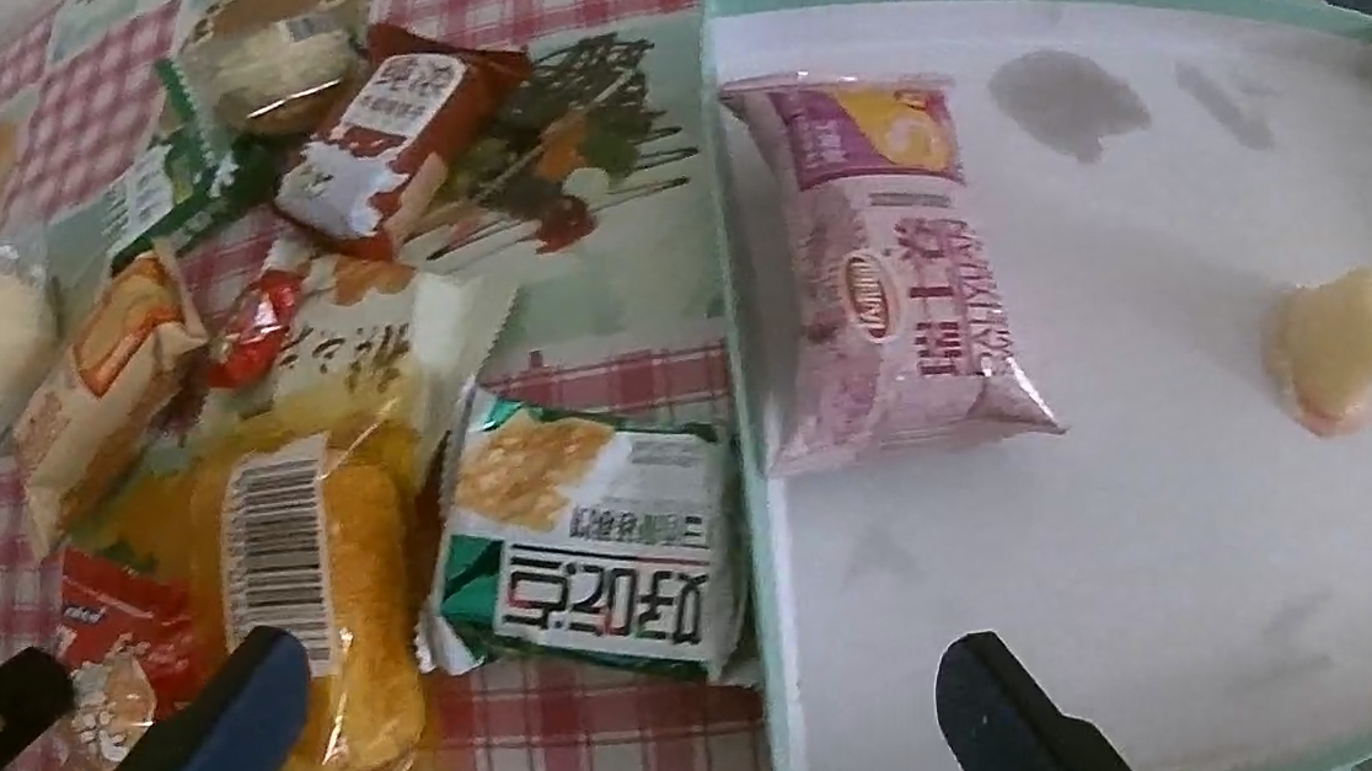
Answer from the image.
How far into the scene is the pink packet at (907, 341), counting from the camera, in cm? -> Roughly 14.2 cm from the viewpoint.
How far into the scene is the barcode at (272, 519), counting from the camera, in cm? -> Roughly 14.6 cm from the viewpoint.
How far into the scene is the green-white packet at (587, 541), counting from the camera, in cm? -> Roughly 15.4 cm from the viewpoint.
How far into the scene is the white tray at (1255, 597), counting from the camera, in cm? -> Roughly 13.5 cm from the viewpoint.
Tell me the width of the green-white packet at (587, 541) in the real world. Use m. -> I'd say 0.060 m.
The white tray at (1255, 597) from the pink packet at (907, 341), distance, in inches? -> Just about 4.7 in.
